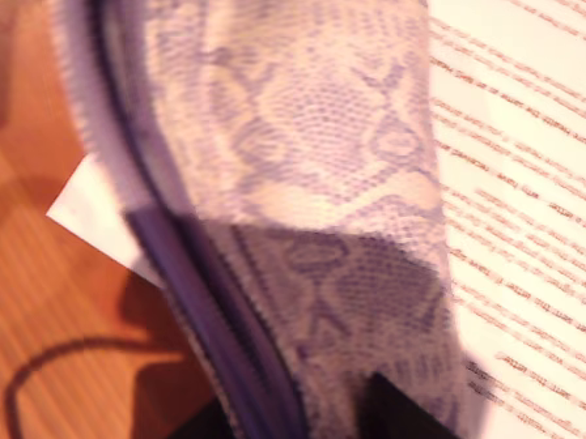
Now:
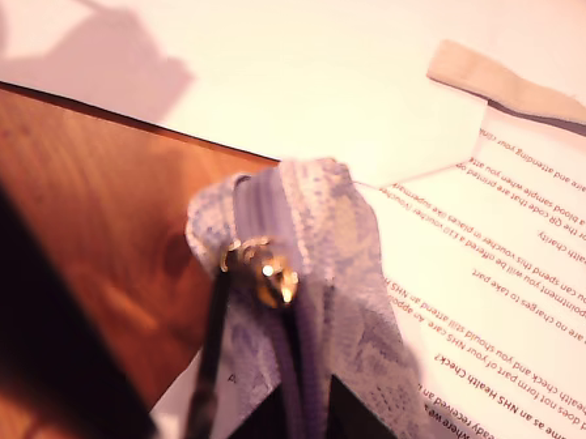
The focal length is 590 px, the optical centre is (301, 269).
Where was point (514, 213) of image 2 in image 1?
out of view
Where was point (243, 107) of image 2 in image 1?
out of view
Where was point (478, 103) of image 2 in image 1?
out of view
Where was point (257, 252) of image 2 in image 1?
out of view
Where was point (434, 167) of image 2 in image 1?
out of view
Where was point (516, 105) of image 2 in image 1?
out of view
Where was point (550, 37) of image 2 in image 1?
out of view
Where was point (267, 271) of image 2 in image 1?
out of view
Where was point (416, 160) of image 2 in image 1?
out of view
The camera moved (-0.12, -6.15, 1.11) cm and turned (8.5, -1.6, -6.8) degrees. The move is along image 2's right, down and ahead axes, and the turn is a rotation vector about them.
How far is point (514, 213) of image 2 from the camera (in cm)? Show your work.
Match in image 1: out of view, so can't triangulate
Depth ≈ 21.7 cm
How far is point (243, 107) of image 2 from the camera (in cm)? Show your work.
Match in image 1: out of view, so can't triangulate
Depth ≈ 23.6 cm
